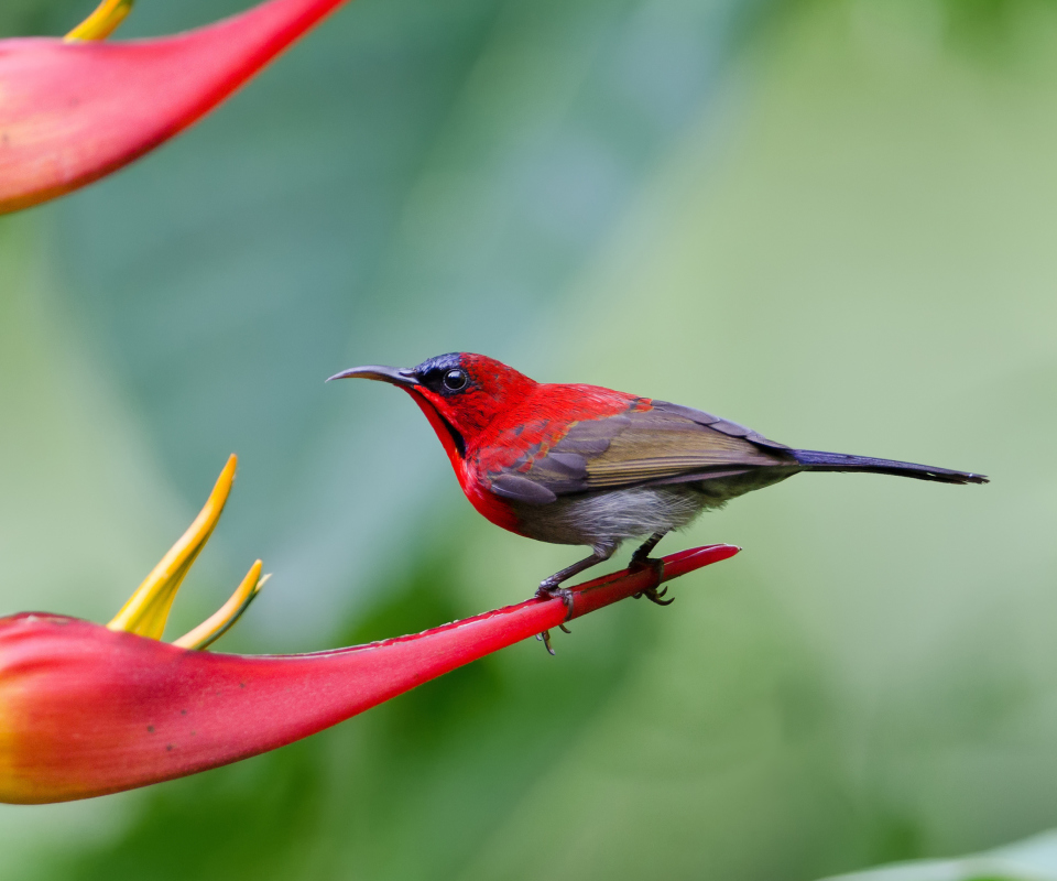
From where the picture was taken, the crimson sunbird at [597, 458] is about 29 cm away.
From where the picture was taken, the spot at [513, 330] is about 38 cm away.
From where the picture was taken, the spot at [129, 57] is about 23 cm away.
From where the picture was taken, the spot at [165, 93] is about 22 cm away.
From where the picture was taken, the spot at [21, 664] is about 23 cm away.
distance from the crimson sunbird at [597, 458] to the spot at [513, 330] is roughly 9 cm
